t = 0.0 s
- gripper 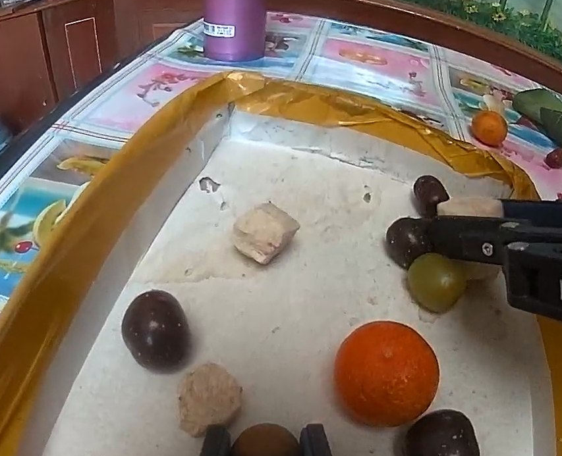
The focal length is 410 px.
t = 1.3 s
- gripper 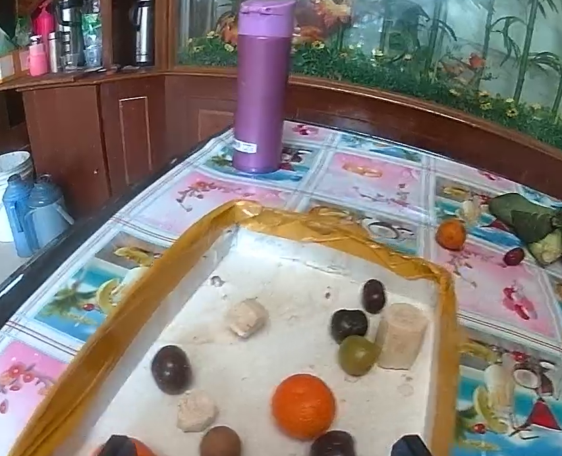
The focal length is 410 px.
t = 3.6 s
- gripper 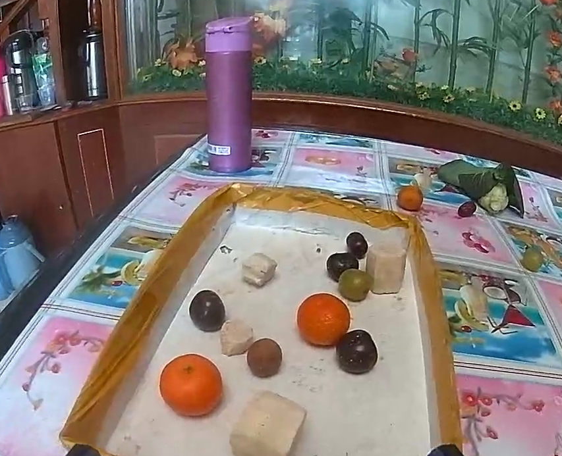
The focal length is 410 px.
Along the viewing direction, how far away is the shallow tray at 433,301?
I'd say 0.269 metres.
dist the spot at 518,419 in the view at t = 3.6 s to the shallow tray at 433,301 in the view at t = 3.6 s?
Somewhere around 0.102 metres.
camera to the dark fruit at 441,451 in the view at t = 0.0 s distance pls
I'd estimate 0.101 metres.
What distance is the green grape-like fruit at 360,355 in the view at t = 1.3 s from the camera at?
It's roughly 0.236 metres from the lens.
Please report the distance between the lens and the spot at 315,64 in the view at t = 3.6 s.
The depth is 1.378 metres.
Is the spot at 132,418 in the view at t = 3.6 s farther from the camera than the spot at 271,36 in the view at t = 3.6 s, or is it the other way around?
The spot at 271,36 in the view at t = 3.6 s is more distant.
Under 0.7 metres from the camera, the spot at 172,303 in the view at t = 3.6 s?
Yes
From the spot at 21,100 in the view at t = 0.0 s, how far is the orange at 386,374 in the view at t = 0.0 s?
About 1.568 metres, straight-line.
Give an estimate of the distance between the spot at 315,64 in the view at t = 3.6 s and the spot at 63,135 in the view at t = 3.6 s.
My estimate is 0.933 metres.
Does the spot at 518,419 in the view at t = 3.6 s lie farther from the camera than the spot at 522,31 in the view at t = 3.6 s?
No
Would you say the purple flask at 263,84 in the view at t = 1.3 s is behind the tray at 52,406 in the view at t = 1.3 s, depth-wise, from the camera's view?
Yes
